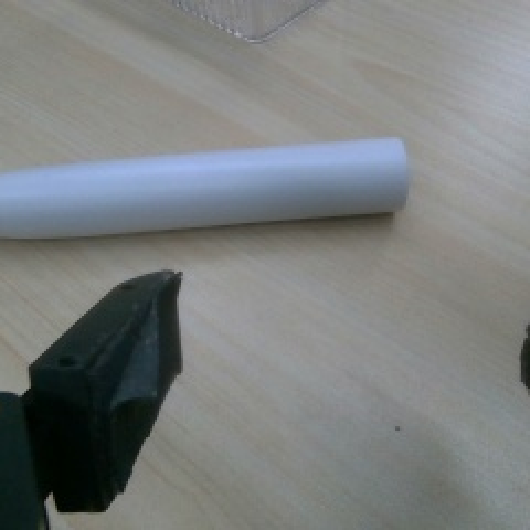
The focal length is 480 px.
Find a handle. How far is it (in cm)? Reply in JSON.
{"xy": [173, 188], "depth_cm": 15.7}
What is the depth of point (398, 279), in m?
0.16
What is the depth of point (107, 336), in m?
0.07
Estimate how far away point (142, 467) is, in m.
0.13
